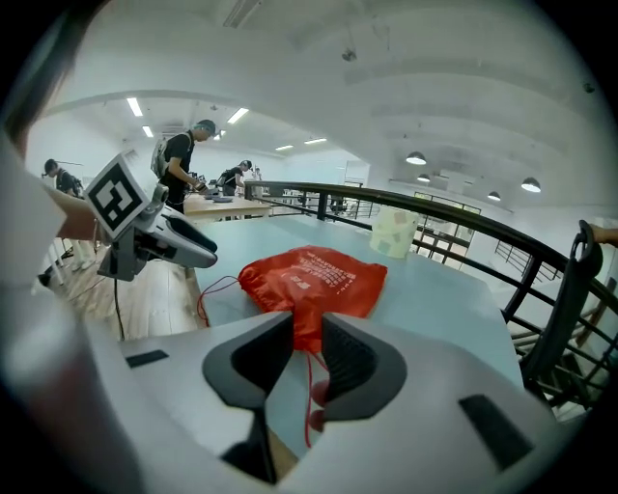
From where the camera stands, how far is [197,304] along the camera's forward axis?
21.3cm

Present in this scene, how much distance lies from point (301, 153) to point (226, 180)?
4536mm

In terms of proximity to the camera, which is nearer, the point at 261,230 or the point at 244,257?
the point at 244,257

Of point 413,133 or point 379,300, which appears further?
point 413,133

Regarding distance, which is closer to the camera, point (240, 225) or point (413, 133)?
point (240, 225)

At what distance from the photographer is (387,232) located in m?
0.52

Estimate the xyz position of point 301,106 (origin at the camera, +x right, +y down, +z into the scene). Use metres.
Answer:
(-0.102, -2.478, 2.106)

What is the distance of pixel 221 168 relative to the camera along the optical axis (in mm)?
4782

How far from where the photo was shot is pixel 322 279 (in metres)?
0.31

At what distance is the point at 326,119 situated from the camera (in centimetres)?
260.4

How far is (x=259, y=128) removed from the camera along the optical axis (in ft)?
13.84

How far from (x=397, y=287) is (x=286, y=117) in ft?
9.57

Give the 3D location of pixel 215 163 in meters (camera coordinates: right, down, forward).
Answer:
(-3.470, -2.911, 4.567)

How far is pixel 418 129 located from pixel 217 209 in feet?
17.70

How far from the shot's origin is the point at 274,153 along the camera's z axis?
592.7 centimetres

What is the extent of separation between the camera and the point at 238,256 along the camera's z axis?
0.41 meters

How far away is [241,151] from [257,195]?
4663mm

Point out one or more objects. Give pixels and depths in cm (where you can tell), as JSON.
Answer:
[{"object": "red string", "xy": [310, 379]}, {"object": "bag", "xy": [314, 275], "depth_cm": 32.0}]
